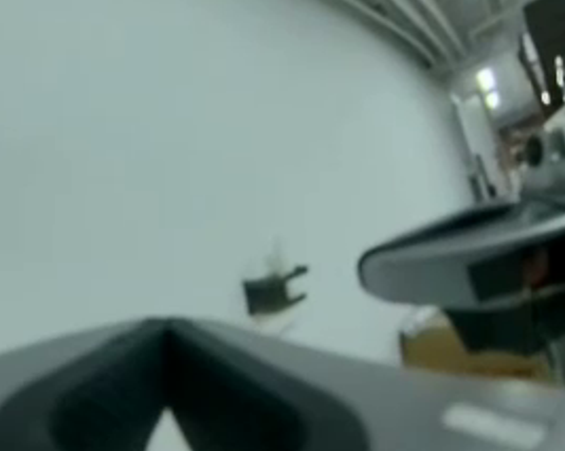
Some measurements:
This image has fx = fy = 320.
farther from camera: the spot at column 75, row 9 or the spot at column 9, row 15?
=> The spot at column 75, row 9.
What is the distance between the camera and the spot at column 267, row 64 in millimetres?
=> 1104 mm.
how far past the spot at column 134, row 238 is the spot at column 199, row 117, depth-wise
Answer in millimetres.
=> 191 mm.
Which of the spot at column 356, row 197 and the spot at column 191, row 89 is at the greater distance from the camera?
=> The spot at column 356, row 197.
